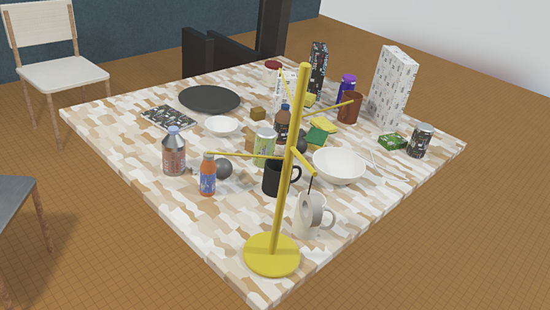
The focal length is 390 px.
How far off is the bottle seen at (x=173, y=153) from whoever took this picture? [metres] Answer in a sentence.
Answer:
The estimated depth of the bottle seen at (x=173, y=153) from the camera is 1.12 meters.
Is the box seen at (x=317, y=68) further away from the camera than the surface at (x=371, y=309)?
Answer:
no
Is the distance from the camera to the surface at (x=276, y=165) smaller than the distance from the camera to the surface at (x=148, y=106)?
Answer:
yes
Which is nearer in depth, the surface at (x=207, y=99) or the surface at (x=37, y=230)? Answer in a sentence.
Answer:
The surface at (x=207, y=99) and the surface at (x=37, y=230) differ in depth, and the closer of them is the surface at (x=207, y=99).
Checking: how far is the surface at (x=251, y=91) from my camera right now? [metres] Answer in a sentence.
Answer:
The camera is separated from the surface at (x=251, y=91) by 1.72 meters.
